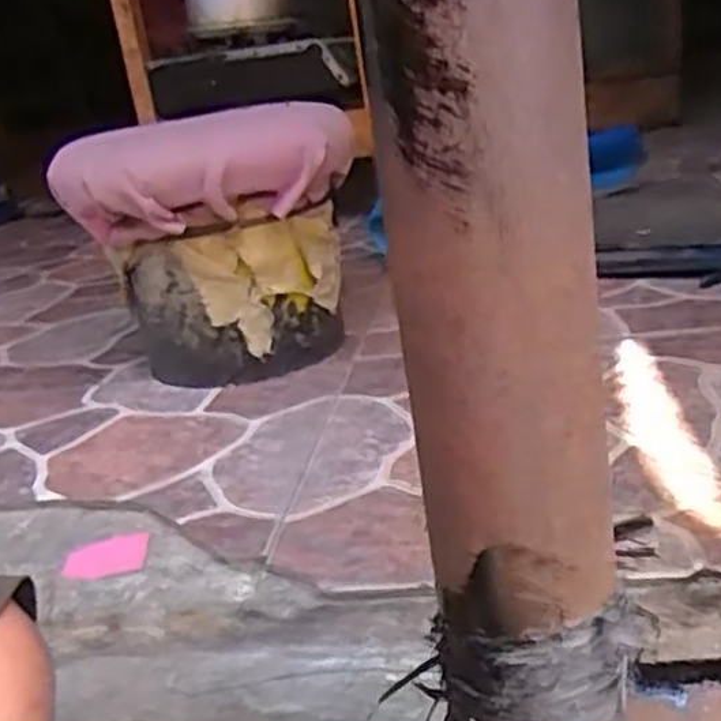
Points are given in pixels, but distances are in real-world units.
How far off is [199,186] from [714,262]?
1.884 feet

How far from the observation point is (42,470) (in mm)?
826

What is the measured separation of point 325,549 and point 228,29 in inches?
51.54

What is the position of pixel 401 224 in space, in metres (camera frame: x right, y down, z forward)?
(0.011, -0.037, 0.250)

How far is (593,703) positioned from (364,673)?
12.24 inches

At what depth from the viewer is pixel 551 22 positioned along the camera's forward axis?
22.5 cm

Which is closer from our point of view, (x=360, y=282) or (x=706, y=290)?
(x=706, y=290)

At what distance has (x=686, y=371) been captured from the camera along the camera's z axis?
0.805 meters

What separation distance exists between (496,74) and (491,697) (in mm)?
178

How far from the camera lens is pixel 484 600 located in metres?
0.268

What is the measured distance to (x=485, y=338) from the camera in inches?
9.51

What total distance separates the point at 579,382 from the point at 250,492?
51.1 centimetres

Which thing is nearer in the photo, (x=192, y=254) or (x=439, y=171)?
(x=439, y=171)

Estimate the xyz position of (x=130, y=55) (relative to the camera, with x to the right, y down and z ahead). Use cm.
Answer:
(-41.0, -54.5, 169.7)

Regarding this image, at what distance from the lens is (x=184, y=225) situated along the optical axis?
886 mm

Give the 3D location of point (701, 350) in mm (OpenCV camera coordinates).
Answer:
(316, -9, 848)

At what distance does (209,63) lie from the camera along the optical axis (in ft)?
5.525

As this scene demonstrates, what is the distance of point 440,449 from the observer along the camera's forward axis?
26.1cm

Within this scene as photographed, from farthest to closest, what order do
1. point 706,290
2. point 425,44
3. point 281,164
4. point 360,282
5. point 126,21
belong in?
point 126,21 → point 360,282 → point 706,290 → point 281,164 → point 425,44

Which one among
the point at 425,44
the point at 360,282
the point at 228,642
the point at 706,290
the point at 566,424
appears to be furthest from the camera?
the point at 360,282

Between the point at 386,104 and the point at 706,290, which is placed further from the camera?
the point at 706,290

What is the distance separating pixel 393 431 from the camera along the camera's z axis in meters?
0.787

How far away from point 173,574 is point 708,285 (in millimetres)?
674
